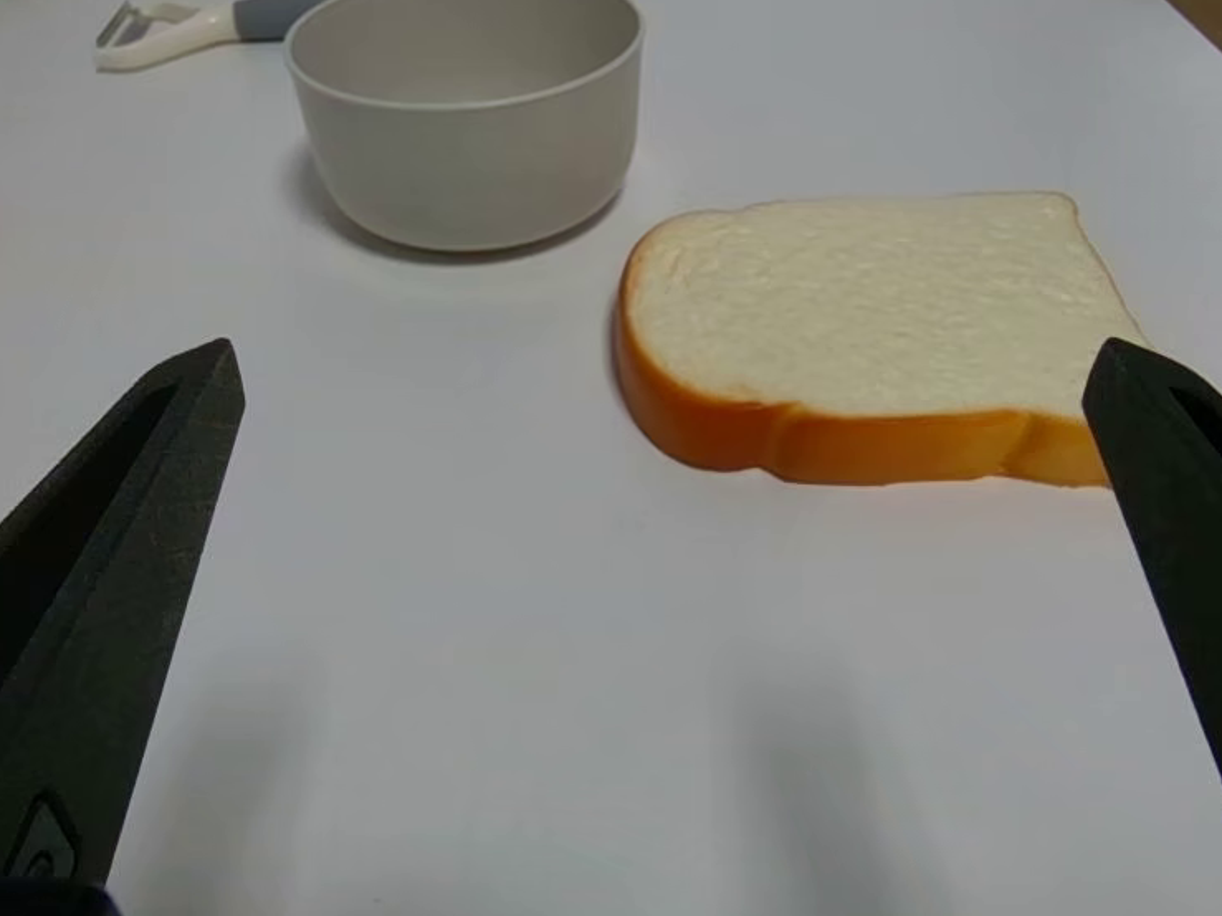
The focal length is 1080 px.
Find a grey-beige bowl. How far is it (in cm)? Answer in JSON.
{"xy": [467, 68], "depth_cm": 40.0}
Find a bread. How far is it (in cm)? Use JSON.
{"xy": [863, 336], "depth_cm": 27.2}
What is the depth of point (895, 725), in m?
0.215
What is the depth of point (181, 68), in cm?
47.3
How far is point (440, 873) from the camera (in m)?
0.195
